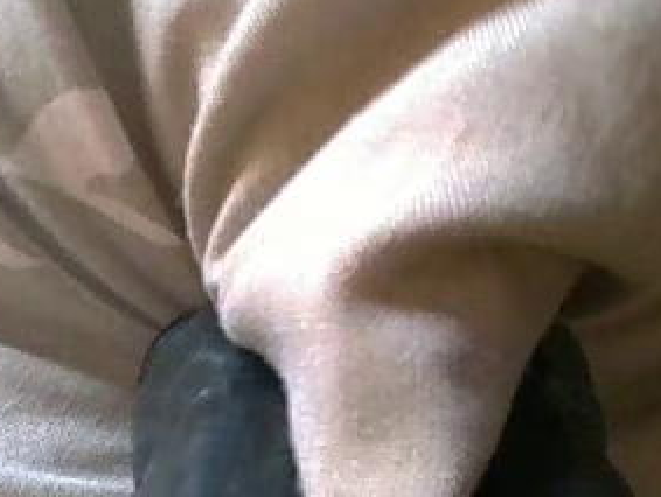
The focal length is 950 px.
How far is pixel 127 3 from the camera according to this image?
79 mm

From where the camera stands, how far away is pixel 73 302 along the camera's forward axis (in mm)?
86

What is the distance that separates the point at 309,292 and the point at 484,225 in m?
0.01

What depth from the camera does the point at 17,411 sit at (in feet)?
0.28

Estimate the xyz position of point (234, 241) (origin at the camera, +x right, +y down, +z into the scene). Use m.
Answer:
(-0.007, 0.000, 0.073)

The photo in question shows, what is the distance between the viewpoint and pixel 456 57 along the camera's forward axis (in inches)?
2.40

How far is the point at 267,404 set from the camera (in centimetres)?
6.3

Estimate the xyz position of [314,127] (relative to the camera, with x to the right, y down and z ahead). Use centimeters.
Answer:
(-0.1, -0.9, 6.8)

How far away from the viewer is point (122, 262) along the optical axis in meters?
0.09

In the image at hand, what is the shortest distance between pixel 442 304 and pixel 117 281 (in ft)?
0.12

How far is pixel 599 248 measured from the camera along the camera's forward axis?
0.06 meters

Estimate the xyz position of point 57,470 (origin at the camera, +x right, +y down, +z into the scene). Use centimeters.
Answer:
(-2.5, 2.0, 8.4)

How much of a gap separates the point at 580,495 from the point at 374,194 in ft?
0.07

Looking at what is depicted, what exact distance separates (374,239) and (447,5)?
1.7cm

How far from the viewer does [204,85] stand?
7.4 cm

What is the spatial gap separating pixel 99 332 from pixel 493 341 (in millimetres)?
43

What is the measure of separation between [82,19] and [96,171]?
13 mm

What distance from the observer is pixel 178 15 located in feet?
0.24
